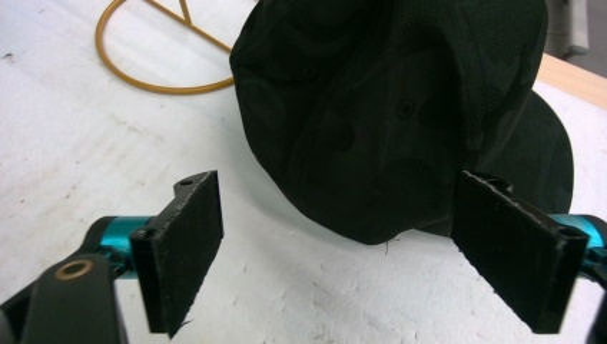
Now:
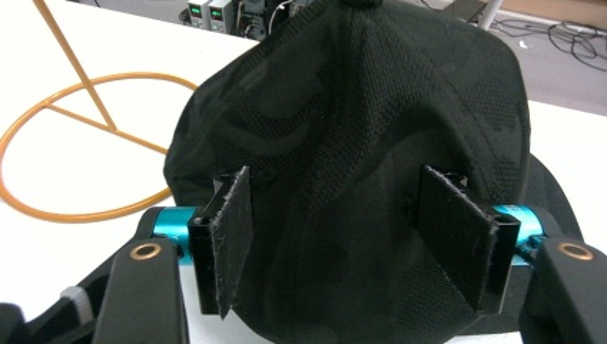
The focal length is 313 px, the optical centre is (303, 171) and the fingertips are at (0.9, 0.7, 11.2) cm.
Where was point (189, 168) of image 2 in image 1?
[251, 57]
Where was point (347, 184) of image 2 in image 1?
[365, 79]
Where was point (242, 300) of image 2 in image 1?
[274, 161]
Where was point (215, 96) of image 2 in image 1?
[281, 0]
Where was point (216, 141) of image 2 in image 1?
[276, 37]
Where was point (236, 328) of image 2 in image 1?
[267, 179]
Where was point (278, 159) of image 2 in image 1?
[320, 61]
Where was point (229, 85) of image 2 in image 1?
out of view
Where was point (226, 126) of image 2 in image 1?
[285, 26]
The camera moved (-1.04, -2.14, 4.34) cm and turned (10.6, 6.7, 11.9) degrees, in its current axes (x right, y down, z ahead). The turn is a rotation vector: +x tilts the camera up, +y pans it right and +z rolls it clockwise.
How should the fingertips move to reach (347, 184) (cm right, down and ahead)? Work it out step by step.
Match in image 1: (365, 79)
Lens distortion: small
Corrected for the turn = (365, 79) rotated by (-10.6, -6.7, -11.9) degrees = (313, 133)
Disparity in y = 133 - 184 = -51 px
Pixels from centre = 133 - 171 = -38 px
Depth = (focal length · move down - pixels from centre · move ahead) / disparity = (313 · (-2.14) - (-38) · 4.34) / (-51) = (-669.82 - (-164.92)) / (-51) = -504.9 / (-51) = 9.9 cm
Right of the camera = (x - centre x) · depth / focal length = (347 - 303) · 9.9 / 313 = 1.4 cm
Down from the camera = (y - centre y) · depth / focal length = (184 - 171) · 9.9 / 313 = 0.4 cm
Offset = (right, down, depth) - fingertips = (1.4, 0.4, 9.9) - (0.9, 0.7, 11.2) = (0.5, -0.3, -1.3) cm
Would closing now pinch that exact spot? yes
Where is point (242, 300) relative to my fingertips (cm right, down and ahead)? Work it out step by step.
Match in image 1: (274, 161)
Lens distortion: small
Corrected for the turn = (274, 161) rotated by (-10.6, -6.7, -11.9) degrees = (241, 230)
Disparity in y = 230 - 300 = -70 px
Pixels from centre = 230 - 171 = 59 px
Depth = (focal length · move down - pixels from centre · move ahead) / disparity = (313 · (-2.14) - 59 · 4.34) / (-70) = (-669.82 - 256.06) / (-70) = -925.88 / (-70) = 13.2 cm
Right of the camera = (x - centre x) · depth / focal length = (242 - 303) · 13.2 / 313 = -2.6 cm
Down from the camera = (y - centre y) · depth / focal length = (300 - 171) · 13.2 / 313 = 5.4 cm
Offset = (right, down, depth) - fingertips = (-2.6, 5.4, 13.2) - (0.9, 0.7, 11.2) = (-3.5, 4.7, 2.0) cm
Would closing now pinch that exact spot? no
